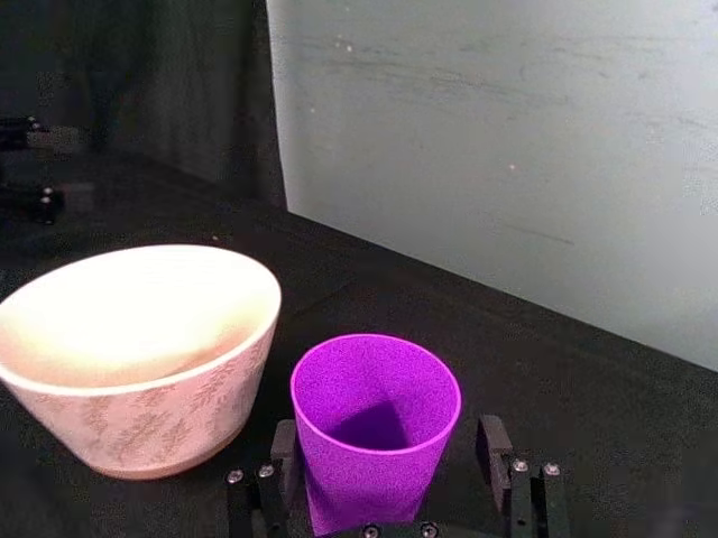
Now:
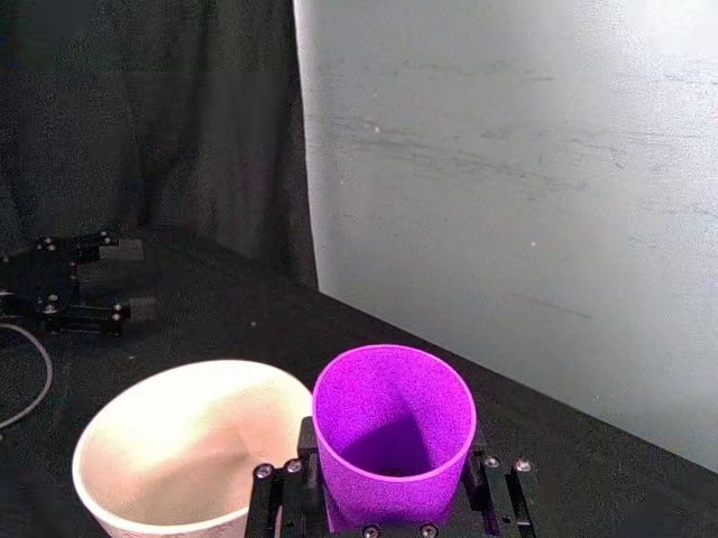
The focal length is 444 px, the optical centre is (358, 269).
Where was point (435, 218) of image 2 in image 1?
[411, 144]
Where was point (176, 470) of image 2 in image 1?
[122, 366]
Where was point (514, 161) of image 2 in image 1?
[494, 77]
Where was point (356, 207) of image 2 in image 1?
[327, 137]
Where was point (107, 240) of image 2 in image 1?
[35, 126]
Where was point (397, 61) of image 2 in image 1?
out of view
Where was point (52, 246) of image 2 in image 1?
out of view
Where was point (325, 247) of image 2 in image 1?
[296, 182]
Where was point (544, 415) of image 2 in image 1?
[525, 316]
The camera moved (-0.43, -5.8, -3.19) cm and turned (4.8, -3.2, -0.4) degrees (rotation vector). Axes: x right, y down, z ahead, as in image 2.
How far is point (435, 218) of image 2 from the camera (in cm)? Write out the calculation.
In image 1: (411, 144)
Lens distortion: small
Corrected for the turn = (411, 144) rotated by (-4.8, 3.2, 0.4) degrees = (436, 183)
Shift in y = 183 - 218 = -35 px
Pixels from centre = 183 - 269 = -86 px
Depth = (focal length × move down - pixels from centre × move ahead) / shift = (444 × (-5.8) - (-86) × (-3.19)) / (-35) = (-2575.2 - 274.34) / (-35) = -2849.54 / (-35) = 81.4 cm
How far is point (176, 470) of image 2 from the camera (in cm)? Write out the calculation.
In image 1: (122, 366)
Lens distortion: small
Corrected for the turn = (122, 366) rotated by (-4.8, 3.2, 0.4) degrees = (147, 401)
Shift in y = 401 - 470 = -69 px
Pixels from centre = 401 - 269 = 132 px
Depth = (focal length × move down - pixels from centre × move ahead) / shift = (444 × (-5.8) - 132 × (-3.19)) / (-69) = (-2575.2 - (-421.08)) / (-69) = -2154.12 / (-69) = 31.2 cm
